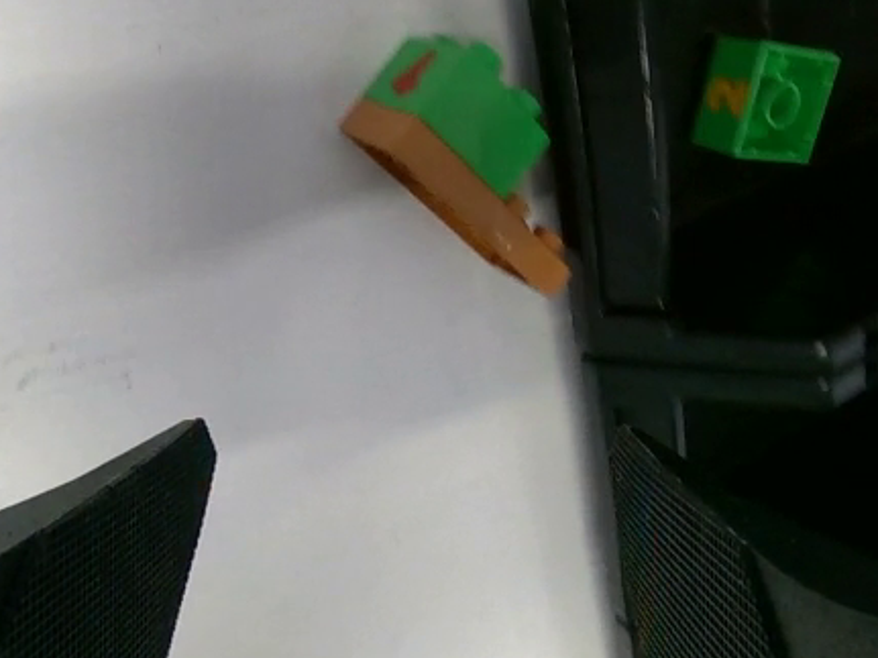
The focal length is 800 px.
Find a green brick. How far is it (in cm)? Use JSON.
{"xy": [764, 98], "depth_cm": 22.8}
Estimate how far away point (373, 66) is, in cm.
19.5
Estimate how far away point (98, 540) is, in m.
0.101
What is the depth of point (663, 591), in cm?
11.1
